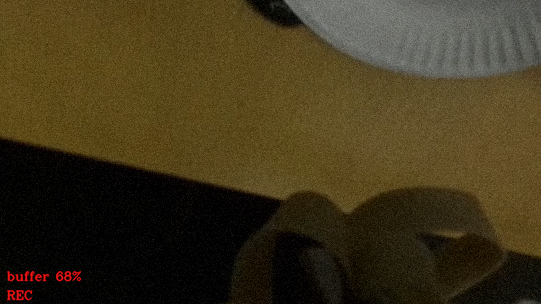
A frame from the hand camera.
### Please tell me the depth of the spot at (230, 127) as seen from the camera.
Maybe 52.6 cm.

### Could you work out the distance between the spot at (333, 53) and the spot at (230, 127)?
The distance is about 10.0 cm.

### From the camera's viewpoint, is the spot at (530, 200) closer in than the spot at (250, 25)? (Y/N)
N.

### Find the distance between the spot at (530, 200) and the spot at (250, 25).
It comes to 24.7 cm.

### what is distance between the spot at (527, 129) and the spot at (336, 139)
Roughly 12.7 cm.

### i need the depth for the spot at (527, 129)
Close to 49.2 cm.

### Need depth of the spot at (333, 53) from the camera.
Its depth is about 46.9 cm.

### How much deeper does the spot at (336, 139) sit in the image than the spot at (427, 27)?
The spot at (336, 139) is farther by 7.8 cm.

